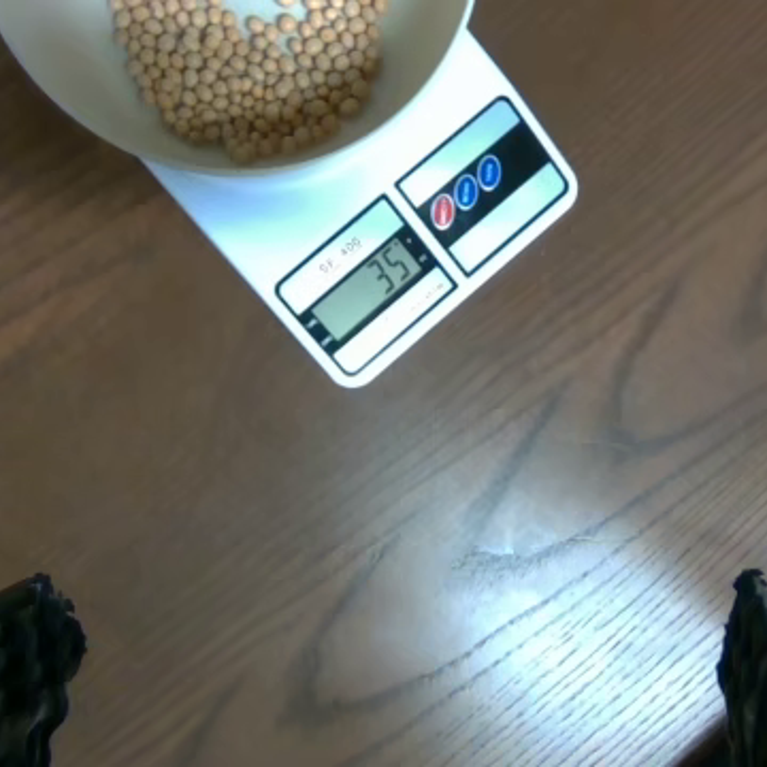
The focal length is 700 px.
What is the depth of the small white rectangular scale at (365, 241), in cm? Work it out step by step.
Physical span ≈ 15.0 cm
Edge pixels: (250, 282), (496, 68)
Span in pixels = √((496 - 250)² + (282 - 68)²) = 326 px
Distance = focal length × physical span / span in pixels = 700 × 15.0 / 326 = 32.2 cm
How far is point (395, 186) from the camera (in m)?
0.317
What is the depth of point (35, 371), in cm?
32.1
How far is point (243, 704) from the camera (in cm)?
33.8
